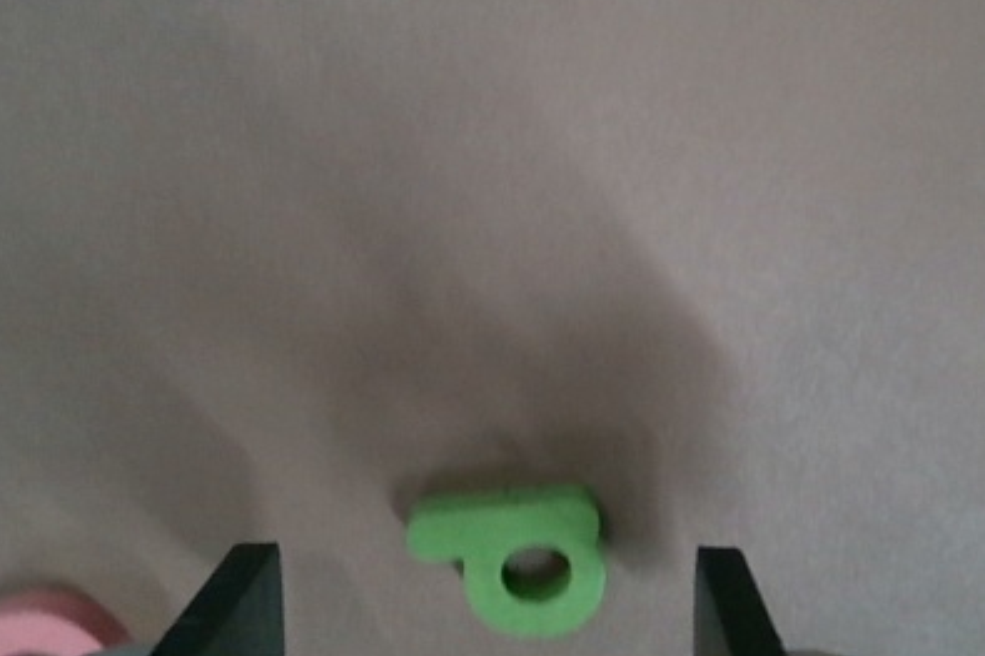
Relative to the green letter at x=517, y=552, is the pink letter at x=3, y=642 on the left or the right in the image?
A: right
B: left
B

up or down in the image to move the gripper toward the green letter at x=517, y=552?
A: up
B: down
A

